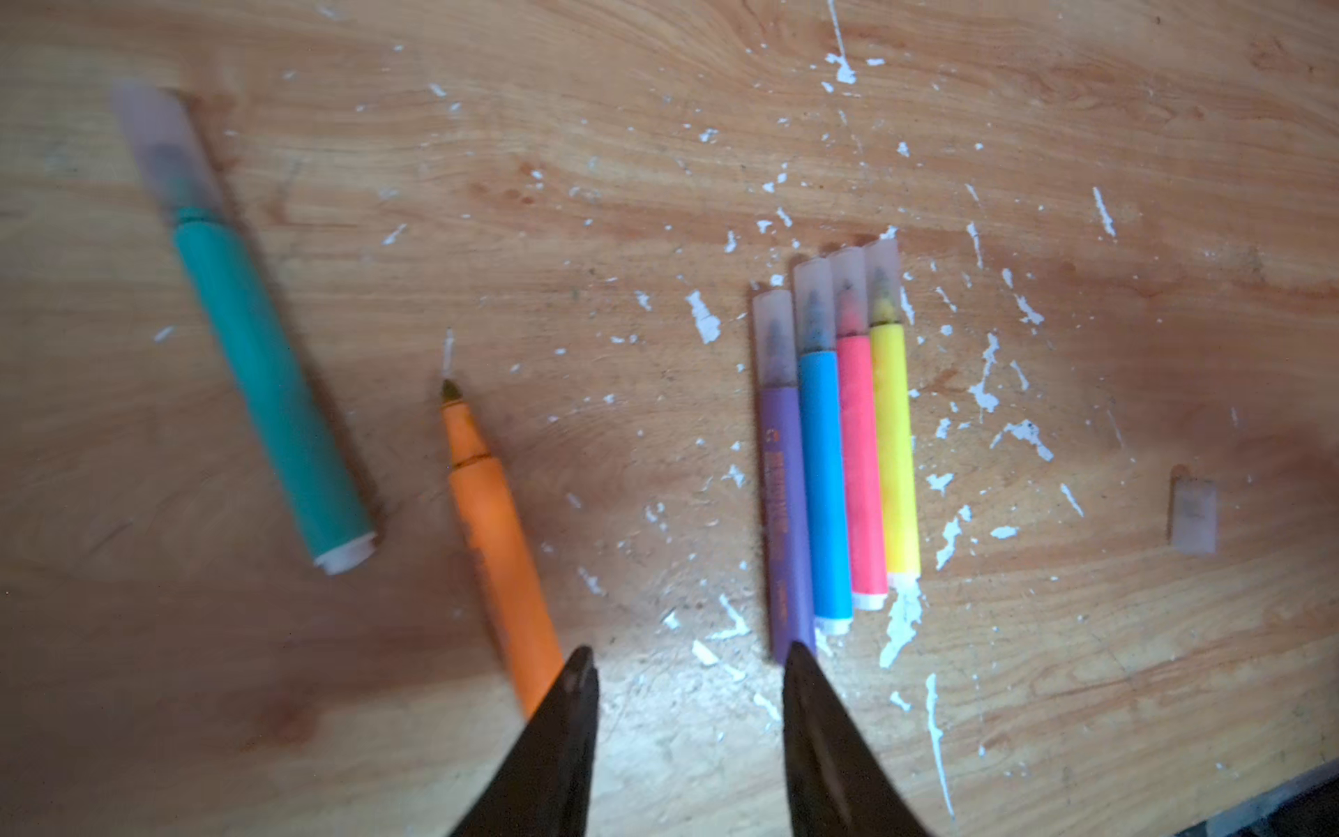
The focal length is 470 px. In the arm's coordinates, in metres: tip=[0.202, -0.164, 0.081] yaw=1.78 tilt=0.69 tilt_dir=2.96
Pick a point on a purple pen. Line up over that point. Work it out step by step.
Purple pen: at (787, 508)
Going straight down, the gripper lands at: (614, 596)
Gap right in the image: about 0.061 m
Gap up in the image: about 0.027 m
Image right, in the arm's axes = (cos(yaw), sin(yaw)) = (cos(1.78), sin(1.78)) = (-0.208, 0.978)
Image up, in the arm's axes = (-sin(yaw), cos(yaw)) = (-0.978, -0.208)
Move = gap right * image right + gap up * image up = 0.061 * (-0.208, 0.978) + 0.027 * (-0.978, -0.208) = (-0.039, 0.054) m
New position = tip + move = (0.202, -0.164) + (-0.039, 0.054) = (0.163, -0.110) m
Length of the move = sqrt((-0.039)^2 + 0.054^2) = 0.067 m
Lined up already (within 0.02 m)? 0.067 >= 0.02, so no
